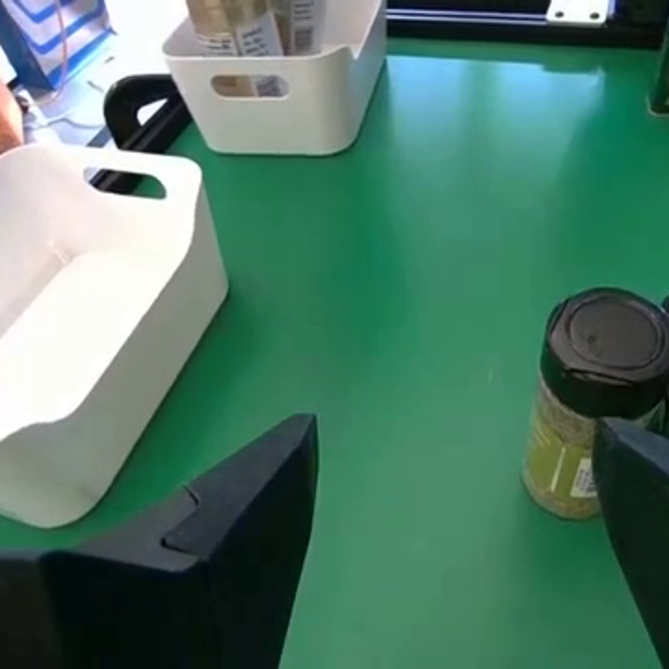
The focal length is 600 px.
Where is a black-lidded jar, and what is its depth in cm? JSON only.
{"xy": [610, 346], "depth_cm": 19.6}
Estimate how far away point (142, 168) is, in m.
0.341
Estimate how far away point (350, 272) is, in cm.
37.9
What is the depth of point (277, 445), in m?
0.091
